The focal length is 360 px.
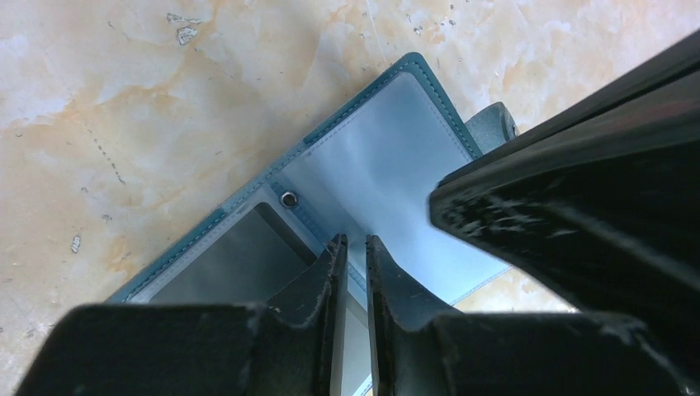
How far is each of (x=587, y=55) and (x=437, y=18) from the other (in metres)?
0.10

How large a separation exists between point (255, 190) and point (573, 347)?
0.12 m

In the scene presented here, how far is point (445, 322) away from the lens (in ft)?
0.12

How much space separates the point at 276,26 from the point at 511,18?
126mm

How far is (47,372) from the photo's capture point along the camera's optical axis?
30 millimetres

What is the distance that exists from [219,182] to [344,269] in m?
0.06

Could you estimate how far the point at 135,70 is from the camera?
12.9 centimetres

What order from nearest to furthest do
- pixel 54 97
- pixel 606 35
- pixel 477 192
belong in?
pixel 477 192
pixel 54 97
pixel 606 35

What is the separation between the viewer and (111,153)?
0.13 metres

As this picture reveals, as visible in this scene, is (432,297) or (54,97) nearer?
(432,297)

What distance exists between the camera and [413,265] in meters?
0.16

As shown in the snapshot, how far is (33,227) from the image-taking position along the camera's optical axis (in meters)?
0.12

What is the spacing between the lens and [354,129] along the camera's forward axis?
142mm

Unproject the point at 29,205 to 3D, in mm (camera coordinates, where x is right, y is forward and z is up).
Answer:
(-110, 119, -3)

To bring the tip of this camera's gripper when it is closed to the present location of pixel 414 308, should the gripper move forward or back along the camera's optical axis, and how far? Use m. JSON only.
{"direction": "back", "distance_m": 0.071}

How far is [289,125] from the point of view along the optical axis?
14.9cm

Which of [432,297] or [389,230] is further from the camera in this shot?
[389,230]

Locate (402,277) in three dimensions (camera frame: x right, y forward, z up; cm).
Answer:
(1.3, 10.1, -2.3)

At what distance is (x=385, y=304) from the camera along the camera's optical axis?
0.08 meters

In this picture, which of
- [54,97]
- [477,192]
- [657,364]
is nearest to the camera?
[657,364]

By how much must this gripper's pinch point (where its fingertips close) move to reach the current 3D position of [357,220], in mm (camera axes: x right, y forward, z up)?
(0, 1, 10)

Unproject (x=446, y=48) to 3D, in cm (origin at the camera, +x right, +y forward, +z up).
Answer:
(4.5, 17.5, 7.4)

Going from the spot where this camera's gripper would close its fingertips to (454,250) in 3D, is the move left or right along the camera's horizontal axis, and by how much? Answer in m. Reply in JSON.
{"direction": "right", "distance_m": 0.043}

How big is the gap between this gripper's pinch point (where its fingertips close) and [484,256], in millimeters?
59

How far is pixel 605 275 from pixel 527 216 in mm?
20

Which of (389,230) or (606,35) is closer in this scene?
(389,230)

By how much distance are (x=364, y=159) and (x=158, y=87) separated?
82 millimetres
